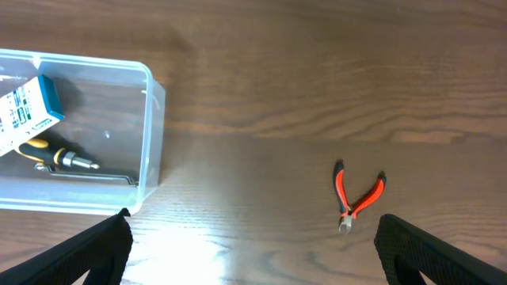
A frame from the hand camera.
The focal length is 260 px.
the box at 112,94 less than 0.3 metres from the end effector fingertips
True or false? False
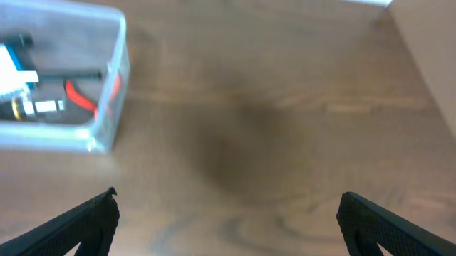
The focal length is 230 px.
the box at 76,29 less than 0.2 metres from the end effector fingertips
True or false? False
